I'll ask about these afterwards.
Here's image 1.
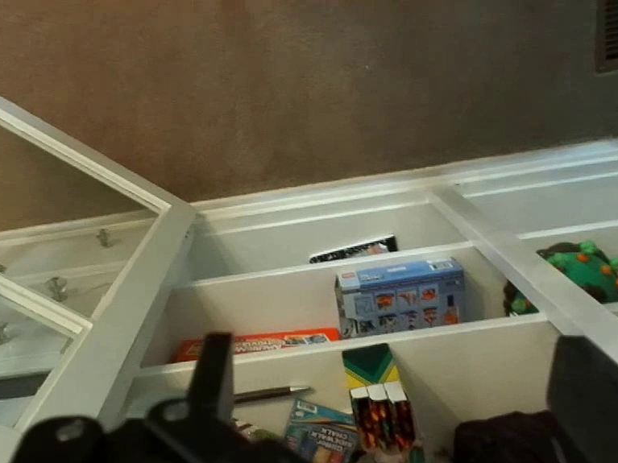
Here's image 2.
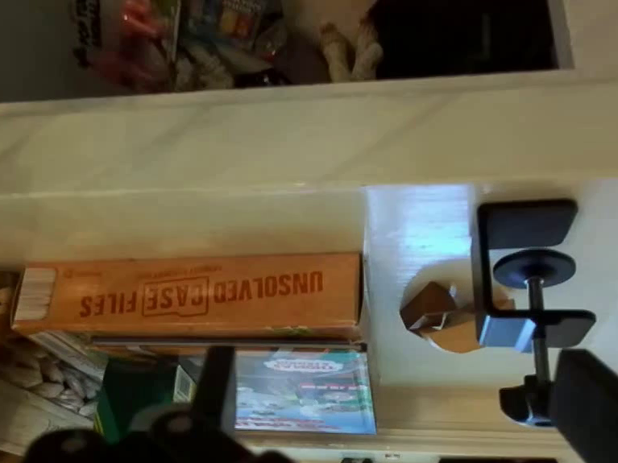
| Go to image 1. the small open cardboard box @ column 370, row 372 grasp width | 6.1 cm. |
